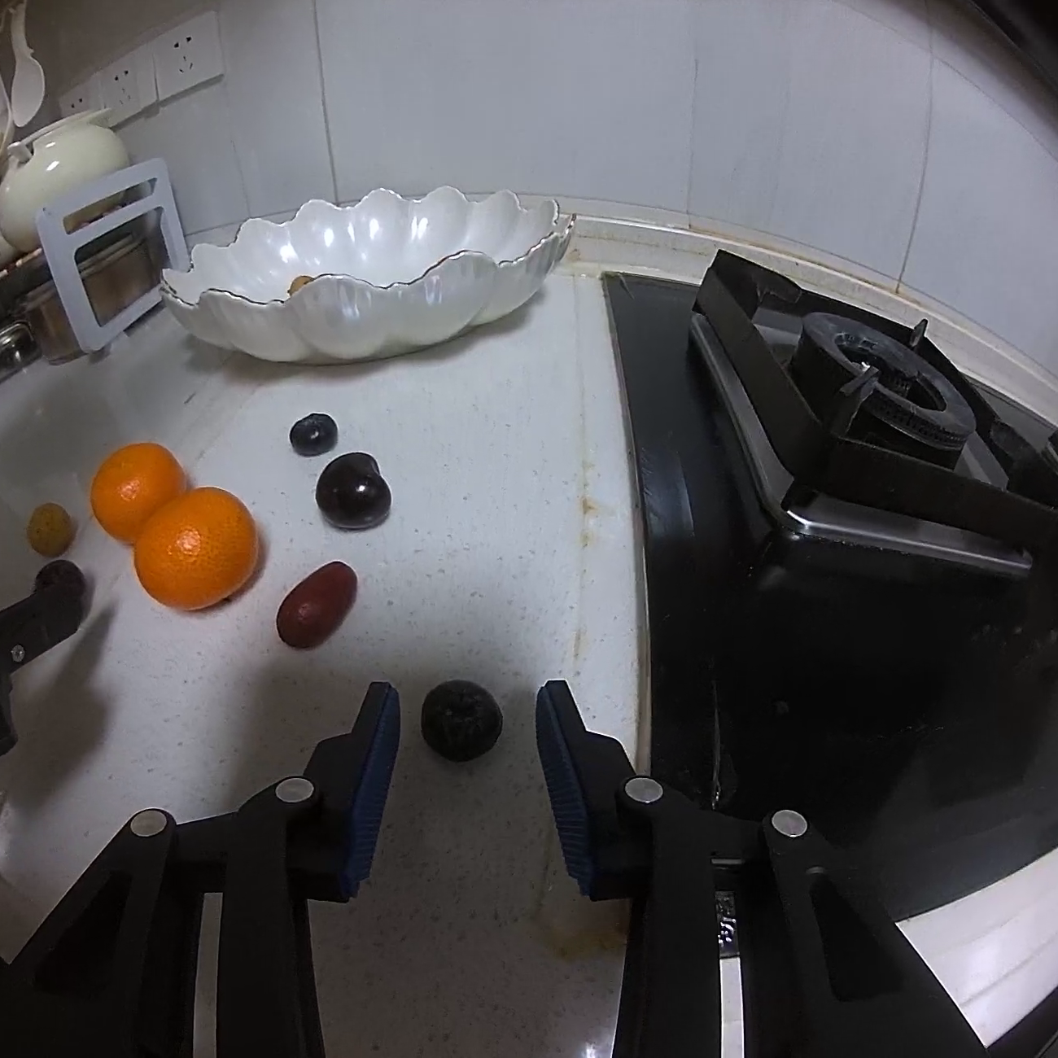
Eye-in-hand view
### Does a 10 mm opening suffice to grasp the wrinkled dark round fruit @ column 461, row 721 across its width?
no

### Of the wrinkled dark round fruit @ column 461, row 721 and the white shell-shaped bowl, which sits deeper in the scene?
the white shell-shaped bowl

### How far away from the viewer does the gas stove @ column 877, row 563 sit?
160 mm

